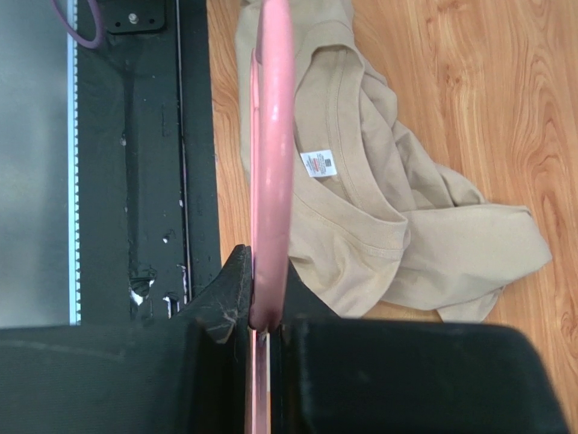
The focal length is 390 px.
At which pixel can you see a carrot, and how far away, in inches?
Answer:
I don't see any carrot in this image.
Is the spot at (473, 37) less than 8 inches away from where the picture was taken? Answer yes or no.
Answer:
no
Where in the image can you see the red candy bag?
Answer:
I can't tell, because I don't see any red candy bag.
